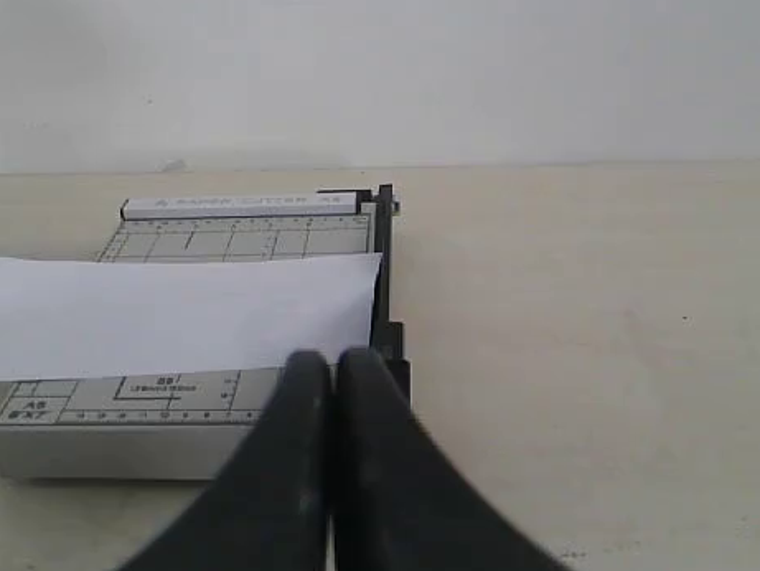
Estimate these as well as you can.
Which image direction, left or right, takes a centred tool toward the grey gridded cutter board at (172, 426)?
Left

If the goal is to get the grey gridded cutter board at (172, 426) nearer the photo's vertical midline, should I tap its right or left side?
Left

